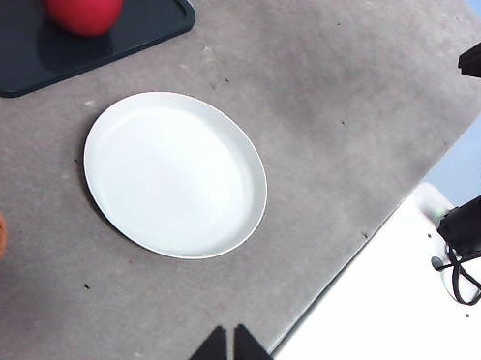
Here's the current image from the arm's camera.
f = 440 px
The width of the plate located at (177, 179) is 18.8 cm.
